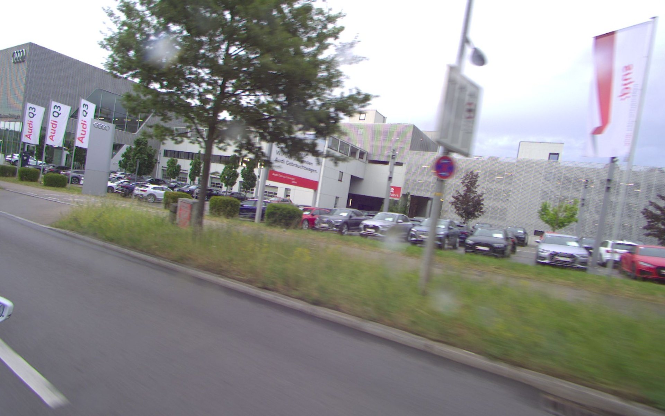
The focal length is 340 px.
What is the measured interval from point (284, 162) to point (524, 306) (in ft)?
63.4

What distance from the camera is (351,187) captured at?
67394 mm

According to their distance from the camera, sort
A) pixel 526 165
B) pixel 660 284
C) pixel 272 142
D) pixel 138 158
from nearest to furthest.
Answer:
pixel 272 142 < pixel 660 284 < pixel 138 158 < pixel 526 165

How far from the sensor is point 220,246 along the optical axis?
762cm

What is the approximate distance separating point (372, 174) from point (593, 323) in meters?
61.2

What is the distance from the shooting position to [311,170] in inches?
1009

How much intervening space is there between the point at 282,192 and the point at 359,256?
50647 mm

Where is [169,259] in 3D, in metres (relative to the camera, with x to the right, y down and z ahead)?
(-3.57, 0.88, 7.42)

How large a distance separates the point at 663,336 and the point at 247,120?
8.26 meters

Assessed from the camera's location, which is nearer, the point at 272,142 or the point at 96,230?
the point at 272,142

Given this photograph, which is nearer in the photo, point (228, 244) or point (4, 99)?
point (228, 244)

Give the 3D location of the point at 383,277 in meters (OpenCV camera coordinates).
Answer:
(0.94, 1.12, 6.55)

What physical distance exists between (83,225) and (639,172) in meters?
59.5

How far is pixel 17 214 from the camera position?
12575 millimetres

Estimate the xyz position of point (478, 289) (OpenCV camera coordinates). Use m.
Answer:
(2.66, 1.28, 6.30)

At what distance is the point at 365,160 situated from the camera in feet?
215

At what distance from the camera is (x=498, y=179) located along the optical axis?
53.8 metres

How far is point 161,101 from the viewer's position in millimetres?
7768

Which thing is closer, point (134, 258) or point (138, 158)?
point (134, 258)

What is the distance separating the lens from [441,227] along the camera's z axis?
59.6 ft

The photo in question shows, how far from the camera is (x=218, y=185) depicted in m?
66.9

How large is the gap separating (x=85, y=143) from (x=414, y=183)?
47.4 m

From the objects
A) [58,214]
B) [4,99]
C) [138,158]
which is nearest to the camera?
[58,214]
